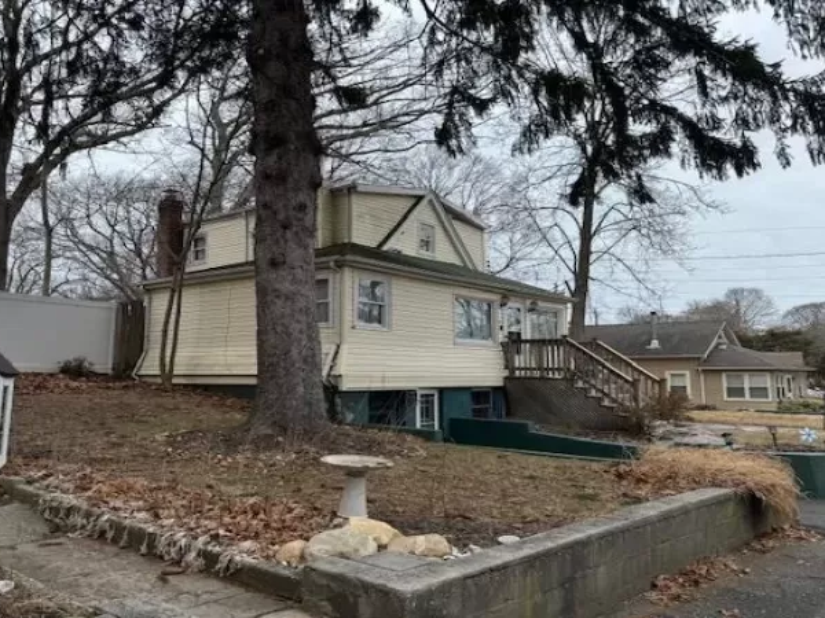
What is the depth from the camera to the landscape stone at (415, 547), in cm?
377.3
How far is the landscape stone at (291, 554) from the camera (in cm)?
380.1
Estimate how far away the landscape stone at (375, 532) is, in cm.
389.6
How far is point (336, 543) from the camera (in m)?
3.65
